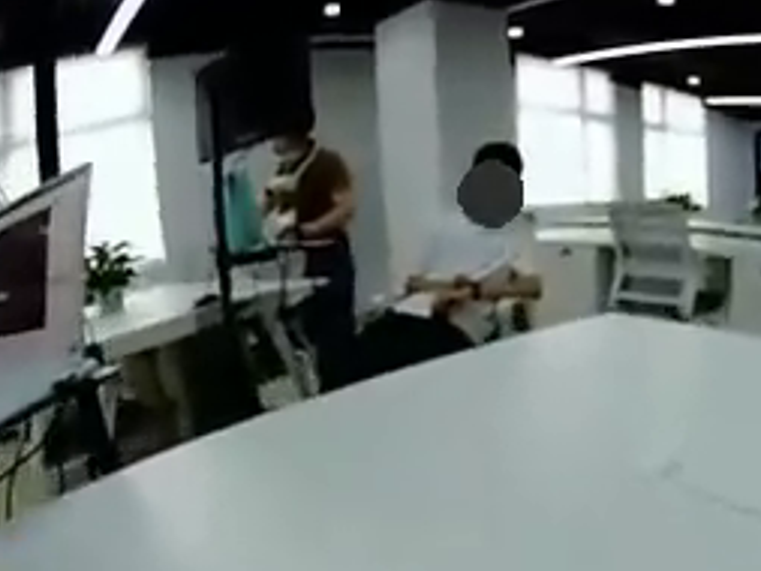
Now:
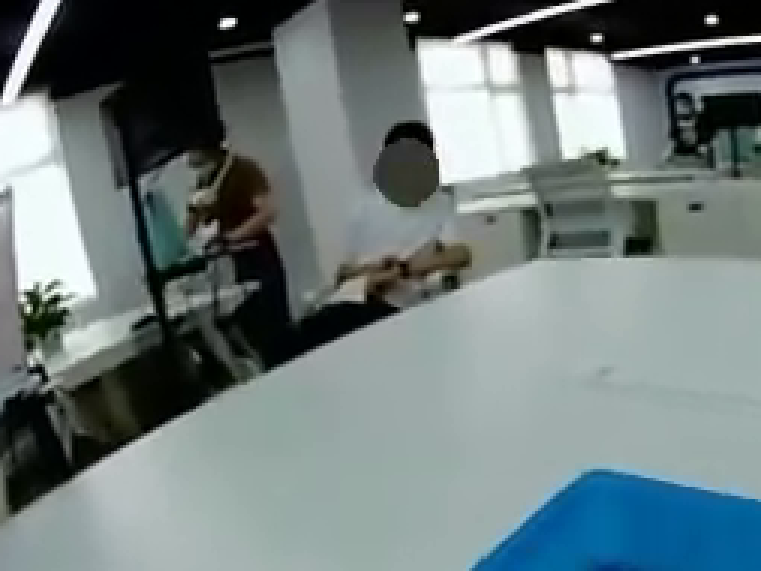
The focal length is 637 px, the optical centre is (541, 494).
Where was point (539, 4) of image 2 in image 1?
[643, 38]
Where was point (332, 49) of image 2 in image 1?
[432, 54]
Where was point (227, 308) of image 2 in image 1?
[292, 299]
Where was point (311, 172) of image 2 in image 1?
[395, 175]
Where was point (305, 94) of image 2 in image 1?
[399, 95]
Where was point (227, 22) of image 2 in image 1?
[332, 9]
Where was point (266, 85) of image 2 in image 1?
[362, 79]
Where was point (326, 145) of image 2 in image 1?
[413, 150]
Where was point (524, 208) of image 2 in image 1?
[601, 244]
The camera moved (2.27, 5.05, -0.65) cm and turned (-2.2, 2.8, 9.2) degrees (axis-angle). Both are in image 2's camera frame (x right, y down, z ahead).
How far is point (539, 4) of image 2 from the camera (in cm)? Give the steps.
Match in image 1: (643, 38)
Lens distortion: too large to triangulate
Depth ≈ 388.3 cm
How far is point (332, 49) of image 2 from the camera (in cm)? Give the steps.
Match in image 1: (432, 54)
Lens distortion: too large to triangulate
Depth ≈ 291.8 cm
